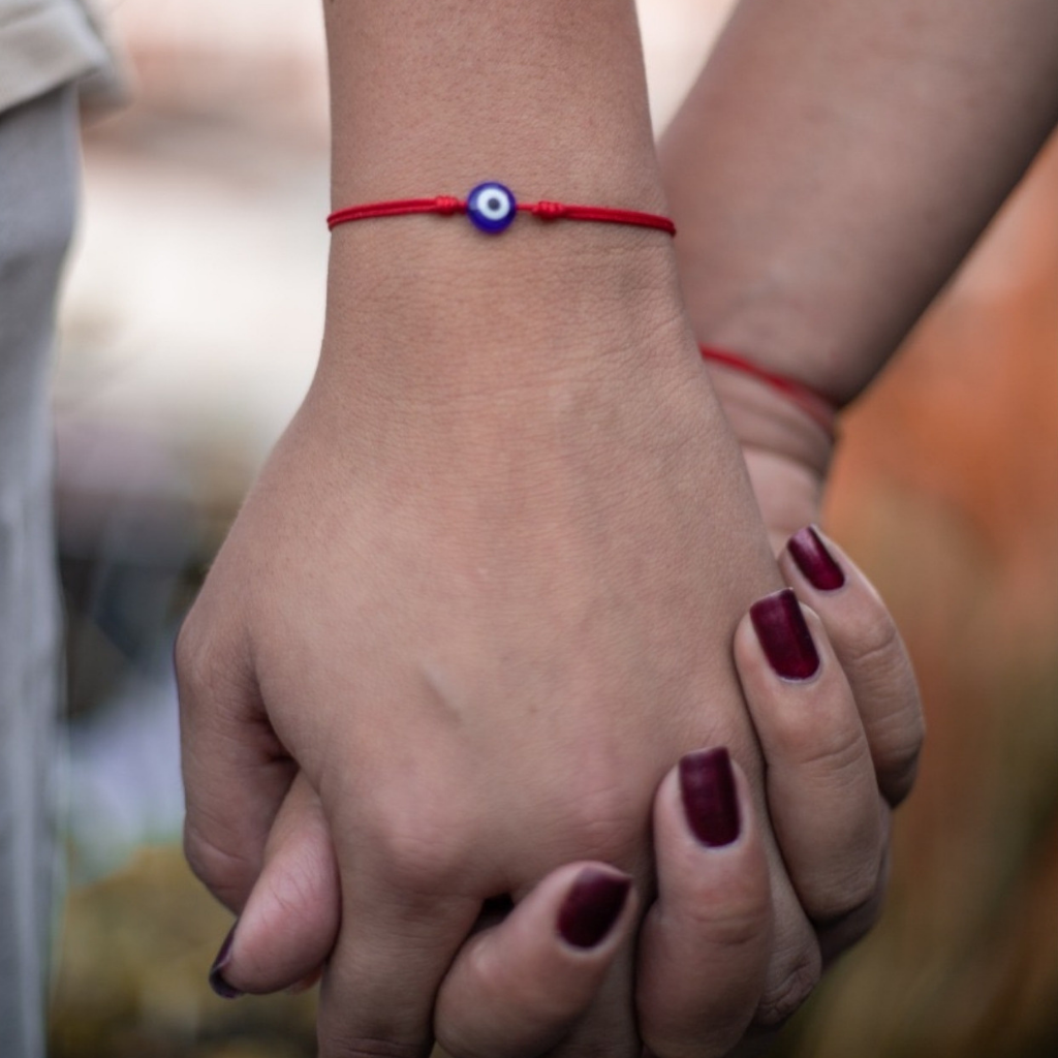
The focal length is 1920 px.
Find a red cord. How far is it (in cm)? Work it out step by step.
Location: (524, 208)
Opposite edges: (337, 211), (673, 223)
Size in pixels = √((673 − 337)² + (223 − 211)²) = 336 px
Physical size ≈ 5.5 cm
Distance from the camera = focal length × physical size / size in pixels = 1920 × 5.5 / 336 = 31.4 cm
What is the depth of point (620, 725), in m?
0.306
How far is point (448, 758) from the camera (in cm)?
30.3
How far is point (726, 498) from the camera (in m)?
0.328
